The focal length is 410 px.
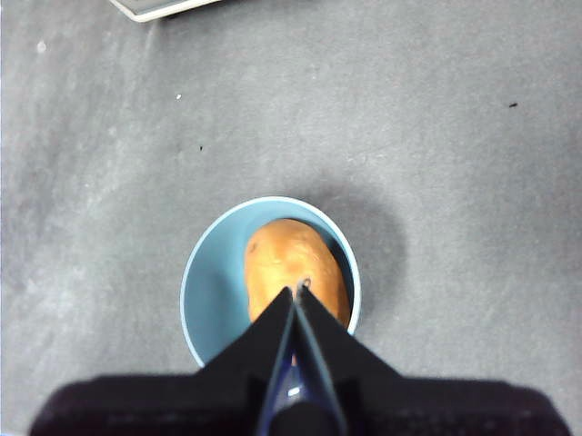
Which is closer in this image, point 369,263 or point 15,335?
point 369,263

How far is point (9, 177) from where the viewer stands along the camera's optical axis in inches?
17.87

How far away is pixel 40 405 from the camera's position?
363 mm

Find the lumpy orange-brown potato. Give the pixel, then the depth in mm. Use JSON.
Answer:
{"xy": [293, 267], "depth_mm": 243}

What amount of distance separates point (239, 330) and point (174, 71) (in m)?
0.26

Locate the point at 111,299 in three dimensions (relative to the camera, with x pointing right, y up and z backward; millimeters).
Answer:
(-164, -73, -362)

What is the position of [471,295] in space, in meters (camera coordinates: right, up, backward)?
(0.108, -0.050, -0.258)

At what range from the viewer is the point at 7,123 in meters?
0.48

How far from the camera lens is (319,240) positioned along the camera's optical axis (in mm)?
259

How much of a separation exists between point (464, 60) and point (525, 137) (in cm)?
7.3

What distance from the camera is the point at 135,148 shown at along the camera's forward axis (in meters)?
0.39

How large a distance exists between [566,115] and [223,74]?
273mm

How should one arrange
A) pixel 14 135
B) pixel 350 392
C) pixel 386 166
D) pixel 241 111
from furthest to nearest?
pixel 14 135, pixel 241 111, pixel 386 166, pixel 350 392

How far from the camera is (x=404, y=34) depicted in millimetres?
318

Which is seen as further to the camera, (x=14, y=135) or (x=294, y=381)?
(x=14, y=135)

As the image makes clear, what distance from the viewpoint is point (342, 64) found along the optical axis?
0.33 meters

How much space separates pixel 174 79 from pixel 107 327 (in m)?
0.24

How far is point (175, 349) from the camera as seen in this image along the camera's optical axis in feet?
1.07
